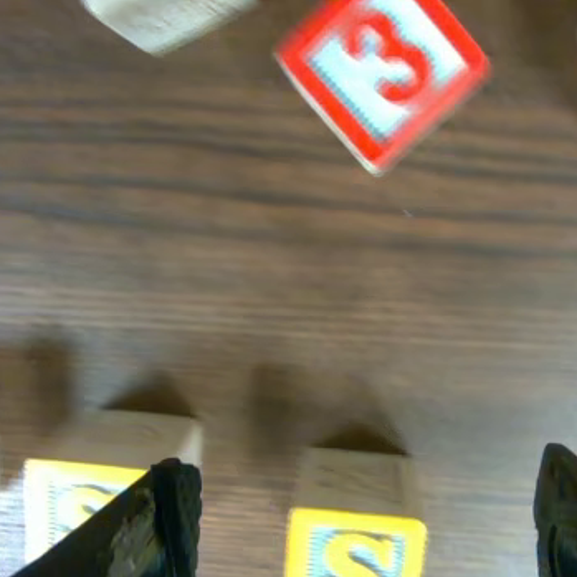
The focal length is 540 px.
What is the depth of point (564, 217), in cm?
13.6
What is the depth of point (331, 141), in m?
0.14
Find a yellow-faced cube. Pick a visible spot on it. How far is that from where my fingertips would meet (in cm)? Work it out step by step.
Where the fingertips would meet: at (344, 487), depth ≈ 9.5 cm
Yellow-faced cube: at (357, 528), depth ≈ 11.9 cm
Ahead = object depth − fingertip depth = 11.9 − 9.5 = 2.4 cm
Right of the fingertips ≈ 0.3 cm
Down from the fingertips ≈ 1.8 cm
Distance = √(ahead² + right² + down²) = √(2.4² + 0.3² + 1.8²) = 3.0 cm
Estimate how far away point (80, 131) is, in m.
0.14
